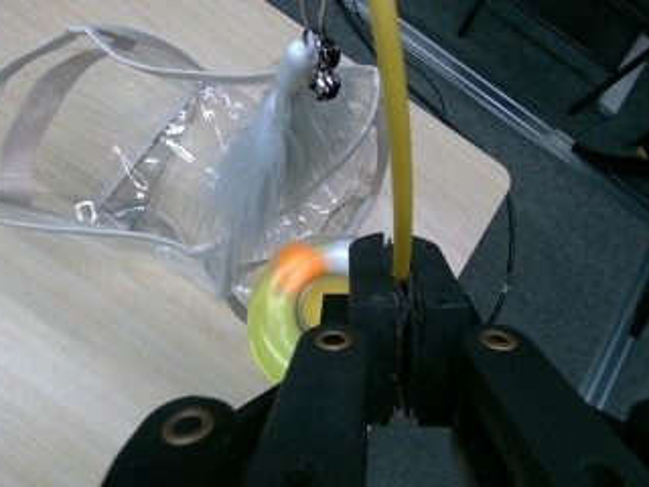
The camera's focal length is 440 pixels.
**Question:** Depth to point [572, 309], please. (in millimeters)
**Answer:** 1177

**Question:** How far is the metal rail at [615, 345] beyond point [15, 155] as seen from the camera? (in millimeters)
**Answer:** 773

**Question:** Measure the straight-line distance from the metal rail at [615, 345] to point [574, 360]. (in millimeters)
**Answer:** 132

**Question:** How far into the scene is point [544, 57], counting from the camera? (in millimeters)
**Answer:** 1353

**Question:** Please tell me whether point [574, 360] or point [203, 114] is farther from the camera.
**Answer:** point [574, 360]

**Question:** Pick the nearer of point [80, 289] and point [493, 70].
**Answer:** point [80, 289]

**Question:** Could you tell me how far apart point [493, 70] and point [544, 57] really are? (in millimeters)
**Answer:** 188

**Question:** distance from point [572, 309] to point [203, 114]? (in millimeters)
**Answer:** 1110

